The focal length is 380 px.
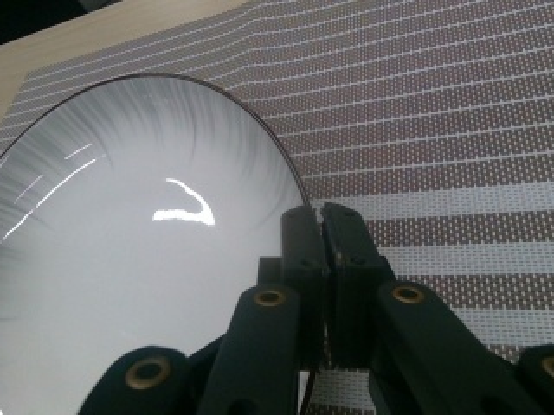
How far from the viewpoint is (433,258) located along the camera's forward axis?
13.9 centimetres

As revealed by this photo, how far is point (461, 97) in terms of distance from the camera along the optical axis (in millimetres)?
164

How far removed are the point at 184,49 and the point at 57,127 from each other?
0.380 feet

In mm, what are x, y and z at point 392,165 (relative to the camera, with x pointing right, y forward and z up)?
(50, 162, 18)

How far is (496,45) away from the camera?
0.552ft

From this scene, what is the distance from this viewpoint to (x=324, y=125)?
0.186 metres

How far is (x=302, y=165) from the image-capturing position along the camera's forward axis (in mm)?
180

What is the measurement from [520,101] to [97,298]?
208 mm

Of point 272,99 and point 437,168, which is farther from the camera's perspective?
point 272,99

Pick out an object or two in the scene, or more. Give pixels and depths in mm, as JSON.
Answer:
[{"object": "plate", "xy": [132, 251], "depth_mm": 184}]

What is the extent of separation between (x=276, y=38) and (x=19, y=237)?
0.586 ft

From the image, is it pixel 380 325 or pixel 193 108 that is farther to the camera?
pixel 193 108

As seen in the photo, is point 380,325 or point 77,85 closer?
point 380,325

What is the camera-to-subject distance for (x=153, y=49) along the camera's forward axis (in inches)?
10.90

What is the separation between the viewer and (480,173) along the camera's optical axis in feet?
0.479

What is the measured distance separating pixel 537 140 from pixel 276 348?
0.141 metres

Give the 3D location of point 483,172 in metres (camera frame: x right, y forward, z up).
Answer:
(0.081, 0.146, 0.014)

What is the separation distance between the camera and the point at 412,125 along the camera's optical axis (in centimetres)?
16.7
